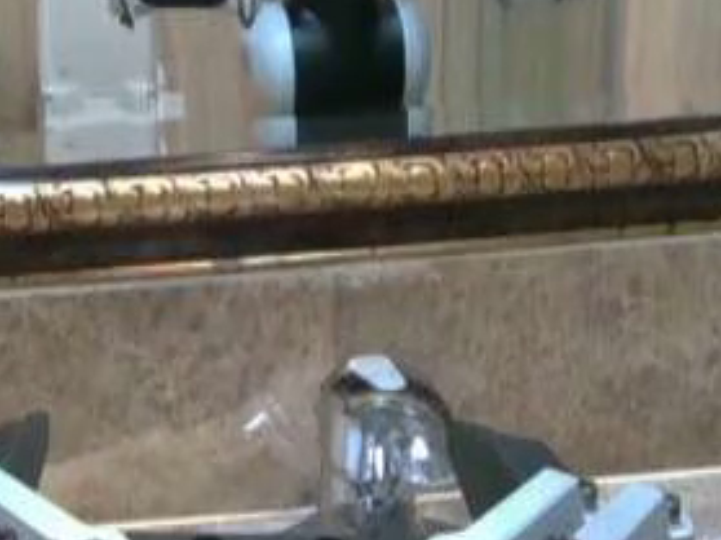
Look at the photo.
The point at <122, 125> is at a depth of 64 inches.
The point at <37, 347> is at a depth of 14 inches.
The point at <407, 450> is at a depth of 11 inches.
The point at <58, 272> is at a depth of 13 inches.
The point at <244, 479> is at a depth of 15 inches.
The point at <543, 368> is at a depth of 15 inches.
